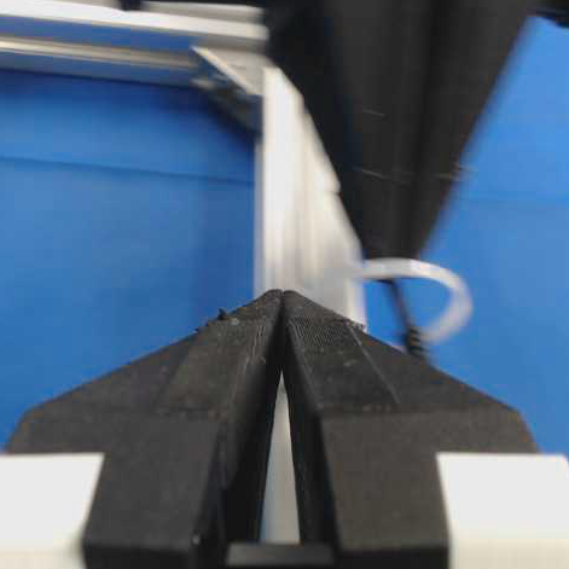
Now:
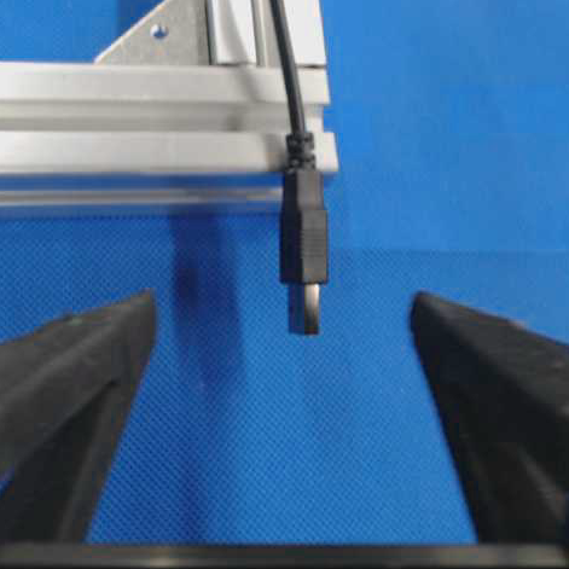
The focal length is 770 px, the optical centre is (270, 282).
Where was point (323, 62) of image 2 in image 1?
out of view
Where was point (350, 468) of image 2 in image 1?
out of view
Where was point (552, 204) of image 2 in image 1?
out of view
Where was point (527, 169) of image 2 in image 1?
out of view
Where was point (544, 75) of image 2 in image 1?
out of view
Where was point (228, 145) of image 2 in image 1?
out of view
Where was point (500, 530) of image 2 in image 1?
on the gripper
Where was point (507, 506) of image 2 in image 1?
on the gripper
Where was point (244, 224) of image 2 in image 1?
out of view
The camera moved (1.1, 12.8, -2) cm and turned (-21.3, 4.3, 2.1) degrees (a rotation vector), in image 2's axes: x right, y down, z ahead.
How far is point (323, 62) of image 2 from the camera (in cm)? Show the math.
In image 1: out of view, so can't triangulate
Depth by eye ≈ 20.0 cm
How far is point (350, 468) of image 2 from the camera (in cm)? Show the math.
In image 1: out of view, so can't triangulate
Depth by eye ≈ 19.9 cm
